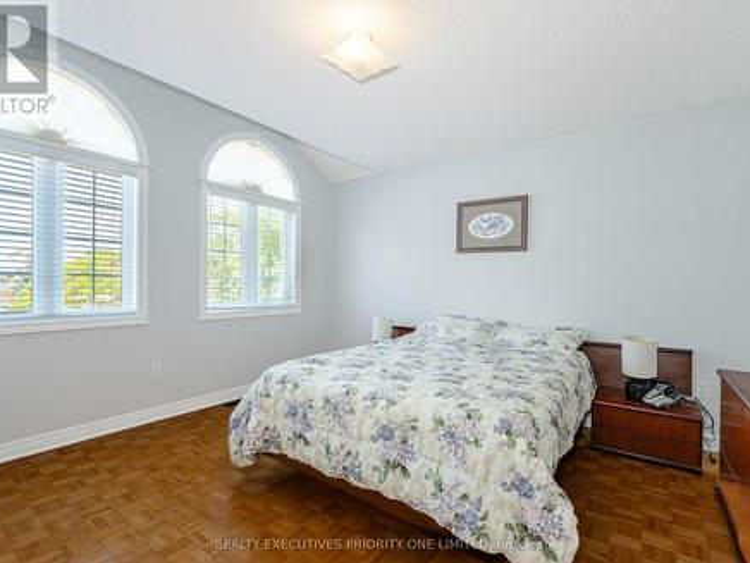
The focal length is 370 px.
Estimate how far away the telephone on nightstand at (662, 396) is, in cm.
257.0
